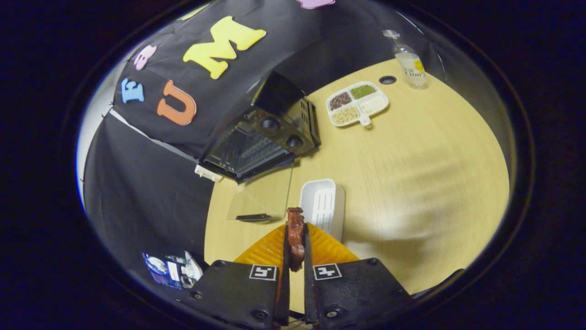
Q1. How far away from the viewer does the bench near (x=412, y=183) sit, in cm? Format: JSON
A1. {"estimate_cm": 18.7}

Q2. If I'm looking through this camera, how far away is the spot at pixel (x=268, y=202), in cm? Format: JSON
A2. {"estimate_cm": 40.7}

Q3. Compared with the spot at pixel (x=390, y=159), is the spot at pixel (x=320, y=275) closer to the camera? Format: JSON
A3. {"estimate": true}

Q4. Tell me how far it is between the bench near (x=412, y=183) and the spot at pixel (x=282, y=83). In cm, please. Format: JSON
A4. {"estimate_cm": 42.8}

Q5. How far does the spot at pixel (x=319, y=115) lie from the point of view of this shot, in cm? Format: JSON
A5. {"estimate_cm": 44.5}

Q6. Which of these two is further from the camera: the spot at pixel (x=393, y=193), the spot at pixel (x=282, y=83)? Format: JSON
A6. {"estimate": "spot at pixel (x=282, y=83)"}

